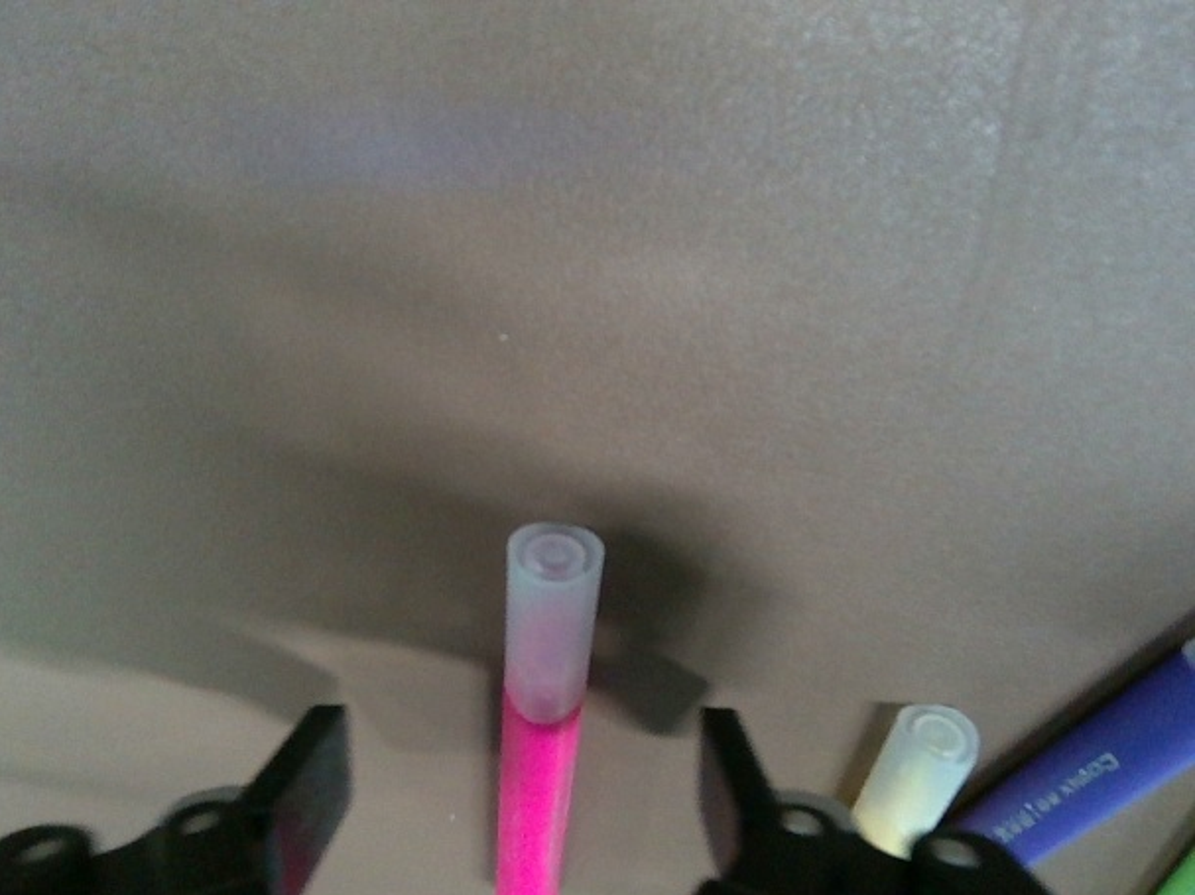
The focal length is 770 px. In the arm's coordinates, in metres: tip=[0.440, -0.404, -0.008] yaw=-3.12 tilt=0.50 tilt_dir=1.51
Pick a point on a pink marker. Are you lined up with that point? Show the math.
Pink marker: at (538, 807)
Spot straight below the gripper: (522, 768)
Gap right in the picture ≈ 0.004 m
Gap up in the picture ≈ -0.005 m
Picture right, in the arm's axes = (cos(yaw), sin(yaw)) = (cos(-3.12), sin(-3.12)) = (-1.000, -0.022)
Picture up, in the arm's axes = (-sin(yaw), cos(yaw)) = (0.022, -1.000)
Move = gap right · picture right + gap up · picture up = 0.004 · (-1.000, -0.022) + (-0.005) · (0.022, -1.000) = (-0.004, 0.005) m
Target = tip + move = (0.440, -0.404) + (-0.004, 0.005) = (0.436, -0.399) m
Distance to move = √((-0.004)² + 0.005²) = 0.006 m
Lined up (within 0.02 m)? 0.006 < 0.02, so yes
